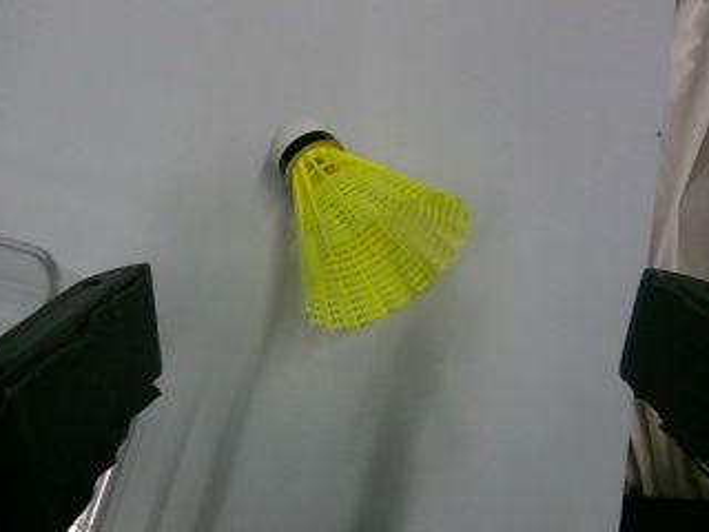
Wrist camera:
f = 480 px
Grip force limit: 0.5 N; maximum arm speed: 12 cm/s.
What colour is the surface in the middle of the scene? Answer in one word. White
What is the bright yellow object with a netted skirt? It is a badminton shuttlecock.
Tell me how far into the scene the shuttlecock at (375, 242) sits, measured from the camera. Use centimeters. Just the number. 19.8
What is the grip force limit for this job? The grip force limit is 0.5 N.
From the camera's point of view, how much farther is the spot at pixel (399, 448) than the spot at pixel (54, 360)? Use centimeters. Just the number. 11.5
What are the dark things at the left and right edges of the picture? gripper fingers
From the camera's point of view, which is nearer: the spot at pixel (694, 484) or the spot at pixel (672, 103)? spot at pixel (694, 484)
